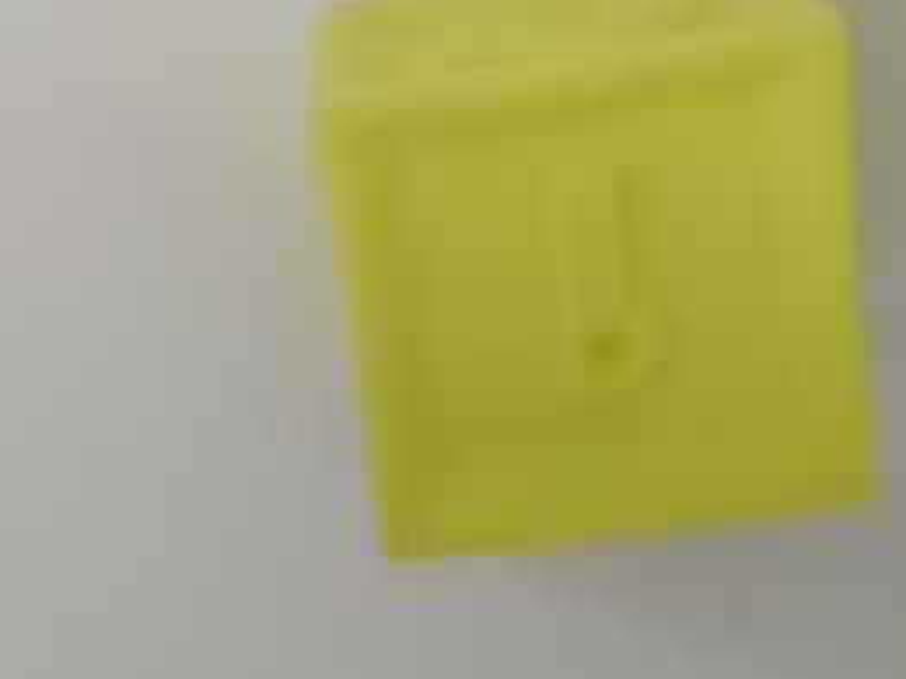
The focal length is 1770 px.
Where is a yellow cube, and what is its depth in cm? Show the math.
Location: (582, 159)
Edges: (342, 279), (848, 213)
Apparent size = √((848 - 342)² + (279 - 213)²) = 510 px
Actual size ≈ 5.5 cm
Depth = focal length · actual size / apparent size = 1770 · 5.5 / 510 = 19.1 cm
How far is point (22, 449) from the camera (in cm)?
25.0
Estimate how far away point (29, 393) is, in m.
0.247
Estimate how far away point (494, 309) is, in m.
0.193
